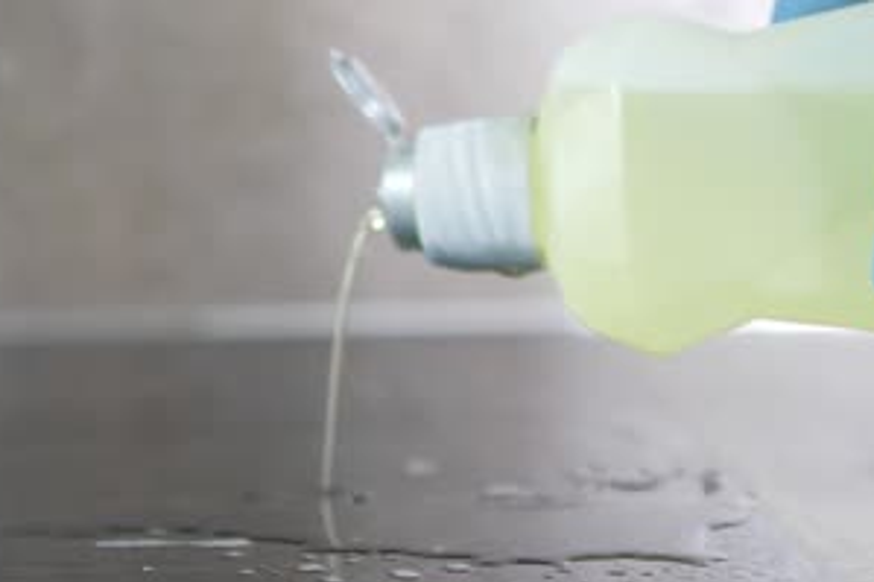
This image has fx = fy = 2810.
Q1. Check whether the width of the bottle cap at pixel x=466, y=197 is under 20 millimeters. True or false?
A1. false

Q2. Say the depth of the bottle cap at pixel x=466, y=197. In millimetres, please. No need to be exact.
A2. Roughly 536 millimeters from the viewpoint.

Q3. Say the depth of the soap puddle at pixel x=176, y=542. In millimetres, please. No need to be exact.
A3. Depth: 559 millimeters.

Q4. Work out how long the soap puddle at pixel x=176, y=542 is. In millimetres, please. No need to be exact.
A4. I'd say 30 millimeters.

